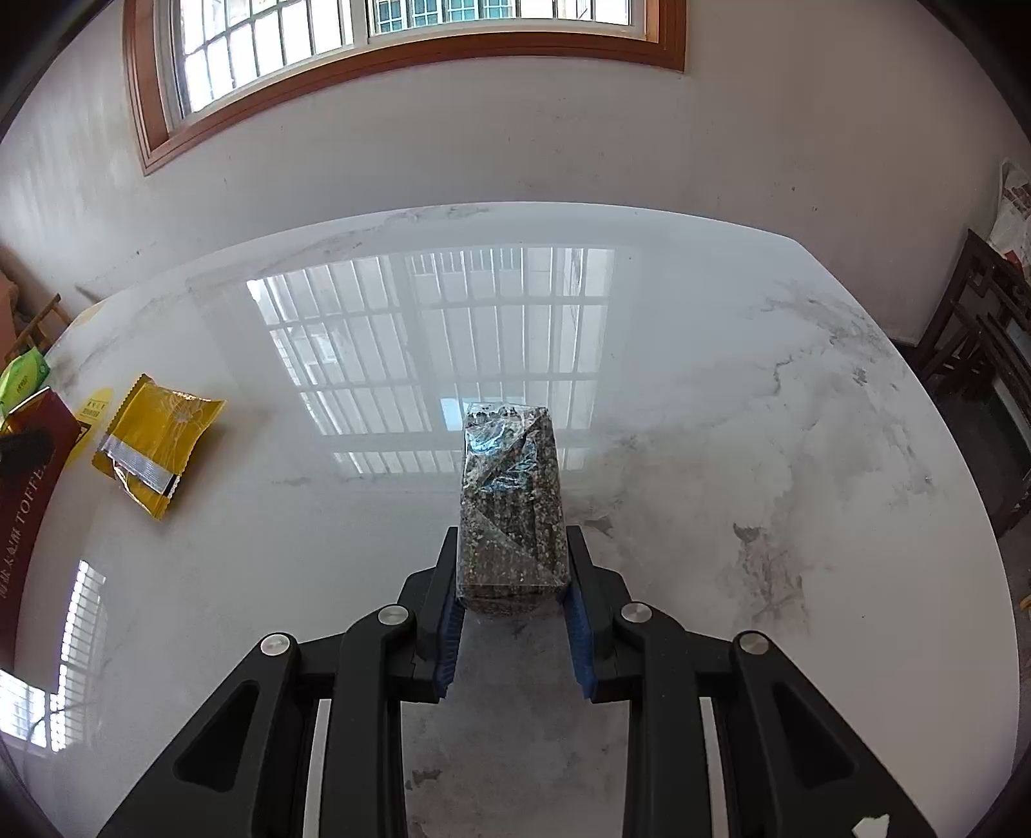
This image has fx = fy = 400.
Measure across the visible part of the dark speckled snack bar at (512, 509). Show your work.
Actual size ≈ 2.6 cm
Endpoints: (461, 509), (561, 509)
Apparent size = 561 - 461 = 100 px
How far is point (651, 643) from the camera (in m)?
0.068
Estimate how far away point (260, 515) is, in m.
0.138
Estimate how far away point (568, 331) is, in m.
0.206
